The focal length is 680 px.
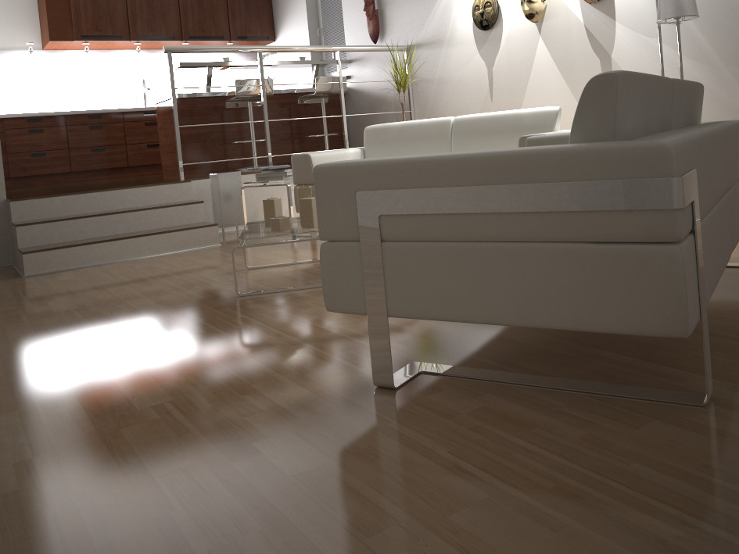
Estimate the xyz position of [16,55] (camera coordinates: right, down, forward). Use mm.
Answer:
(-4093, -2553, 7690)

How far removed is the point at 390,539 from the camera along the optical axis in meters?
1.16

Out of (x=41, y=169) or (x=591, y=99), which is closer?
(x=591, y=99)

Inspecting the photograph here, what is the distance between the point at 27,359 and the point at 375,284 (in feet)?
4.46

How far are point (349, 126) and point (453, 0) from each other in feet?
7.23

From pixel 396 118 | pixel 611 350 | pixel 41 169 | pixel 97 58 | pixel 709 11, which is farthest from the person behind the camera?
pixel 97 58

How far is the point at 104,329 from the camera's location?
2.70 metres

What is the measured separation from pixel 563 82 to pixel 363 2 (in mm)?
2851

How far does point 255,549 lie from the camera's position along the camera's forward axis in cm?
117

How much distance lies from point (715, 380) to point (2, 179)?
15.0ft

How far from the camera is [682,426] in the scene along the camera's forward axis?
143 centimetres

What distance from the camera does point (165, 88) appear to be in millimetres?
8614

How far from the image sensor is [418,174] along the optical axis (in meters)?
1.60

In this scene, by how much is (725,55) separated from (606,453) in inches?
130

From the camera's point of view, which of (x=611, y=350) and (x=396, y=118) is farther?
(x=396, y=118)

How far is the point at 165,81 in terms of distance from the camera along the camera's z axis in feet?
28.2

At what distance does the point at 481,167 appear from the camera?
1.51 meters

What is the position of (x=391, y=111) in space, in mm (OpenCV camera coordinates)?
(219, -1653, 6718)

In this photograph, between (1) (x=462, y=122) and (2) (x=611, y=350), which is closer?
(2) (x=611, y=350)

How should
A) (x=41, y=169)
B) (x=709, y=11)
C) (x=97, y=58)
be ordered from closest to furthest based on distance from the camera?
(x=709, y=11) < (x=41, y=169) < (x=97, y=58)

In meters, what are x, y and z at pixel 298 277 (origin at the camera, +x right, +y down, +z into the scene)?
(-0.34, 0.00, 3.34)

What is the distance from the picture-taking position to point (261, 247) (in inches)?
176

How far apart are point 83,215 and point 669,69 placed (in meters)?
3.90
